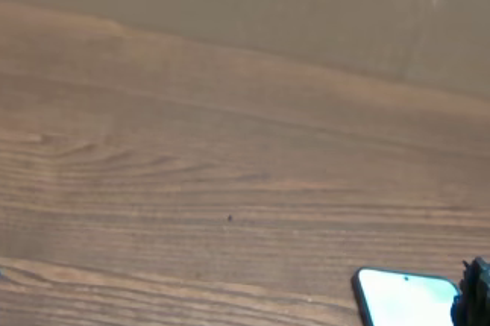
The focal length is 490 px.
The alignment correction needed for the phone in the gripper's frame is 0.115m to the right and 0.176m down.
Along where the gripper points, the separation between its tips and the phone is 0.165m.
